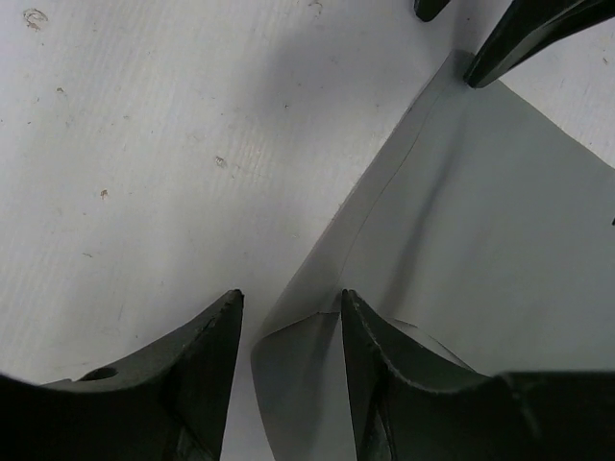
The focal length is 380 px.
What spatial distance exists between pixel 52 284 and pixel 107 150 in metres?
0.055

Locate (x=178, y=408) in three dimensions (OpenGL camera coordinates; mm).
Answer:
(-26, -33, -70)

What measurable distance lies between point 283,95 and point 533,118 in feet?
0.368

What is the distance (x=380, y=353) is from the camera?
0.275ft

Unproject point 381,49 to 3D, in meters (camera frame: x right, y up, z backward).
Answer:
(0.028, 0.076, -0.154)

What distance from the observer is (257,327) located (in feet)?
0.501

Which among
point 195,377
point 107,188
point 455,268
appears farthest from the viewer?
point 455,268

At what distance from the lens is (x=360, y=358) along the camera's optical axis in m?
0.094

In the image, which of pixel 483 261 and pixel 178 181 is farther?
pixel 483 261

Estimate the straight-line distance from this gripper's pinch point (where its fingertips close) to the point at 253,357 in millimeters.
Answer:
32

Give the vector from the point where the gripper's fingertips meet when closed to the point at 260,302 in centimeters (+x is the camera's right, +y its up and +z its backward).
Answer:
(-1.3, -0.3, -0.4)

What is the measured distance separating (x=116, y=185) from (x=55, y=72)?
4.6 cm

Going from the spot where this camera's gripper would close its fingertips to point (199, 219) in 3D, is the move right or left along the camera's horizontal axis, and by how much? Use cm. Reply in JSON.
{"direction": "left", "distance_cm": 3.7}

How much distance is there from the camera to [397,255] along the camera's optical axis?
6.30 inches

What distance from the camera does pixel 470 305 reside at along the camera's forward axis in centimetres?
16.6

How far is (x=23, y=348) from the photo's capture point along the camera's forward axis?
0.458 ft

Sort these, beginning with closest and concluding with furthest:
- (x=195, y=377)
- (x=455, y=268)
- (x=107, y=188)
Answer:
(x=195, y=377)
(x=107, y=188)
(x=455, y=268)

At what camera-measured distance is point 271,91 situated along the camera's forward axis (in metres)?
0.148

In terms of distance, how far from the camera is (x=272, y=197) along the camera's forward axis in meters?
0.151

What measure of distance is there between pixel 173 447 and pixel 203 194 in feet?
0.319

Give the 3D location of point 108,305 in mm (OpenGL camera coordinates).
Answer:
(-79, -28, -143)

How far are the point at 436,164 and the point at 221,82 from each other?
9.5 centimetres

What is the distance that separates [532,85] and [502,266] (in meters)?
0.082

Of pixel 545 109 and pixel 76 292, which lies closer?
pixel 76 292

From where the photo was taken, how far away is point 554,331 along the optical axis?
174 mm

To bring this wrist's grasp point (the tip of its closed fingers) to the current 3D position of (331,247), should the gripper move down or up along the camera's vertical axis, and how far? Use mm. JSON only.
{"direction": "up", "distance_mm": 19}

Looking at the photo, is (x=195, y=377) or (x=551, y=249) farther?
(x=551, y=249)
